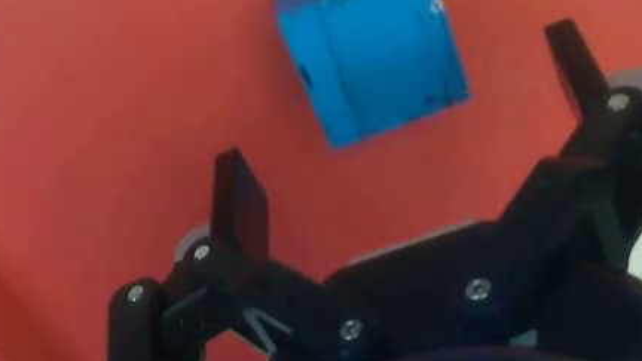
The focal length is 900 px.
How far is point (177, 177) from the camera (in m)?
0.361
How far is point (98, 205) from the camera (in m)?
0.369
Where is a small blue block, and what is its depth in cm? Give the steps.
Position in the image: (363, 20)
Edges: (298, 68), (443, 8)
Span in the image = √((443 - 298)² + (68 - 8)²) = 157 px
Actual span ≈ 4.8 cm
Distance from the camera = focal length · actual span / span in the image = 900 · 4.8 / 157 = 27.5 cm
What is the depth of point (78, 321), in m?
0.400
